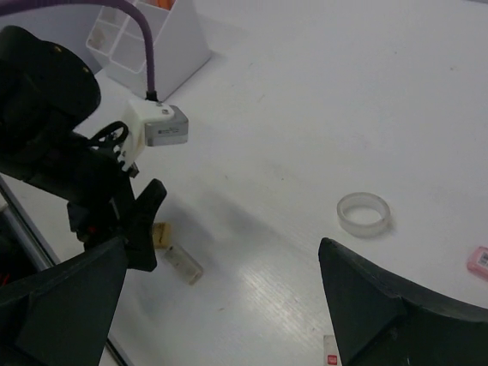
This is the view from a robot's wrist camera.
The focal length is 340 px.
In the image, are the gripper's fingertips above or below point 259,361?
above

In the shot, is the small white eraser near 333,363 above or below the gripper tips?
below

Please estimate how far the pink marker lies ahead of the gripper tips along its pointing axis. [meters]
approximately 0.078m

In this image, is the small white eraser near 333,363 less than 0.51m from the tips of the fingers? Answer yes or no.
yes

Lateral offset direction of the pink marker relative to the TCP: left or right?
right

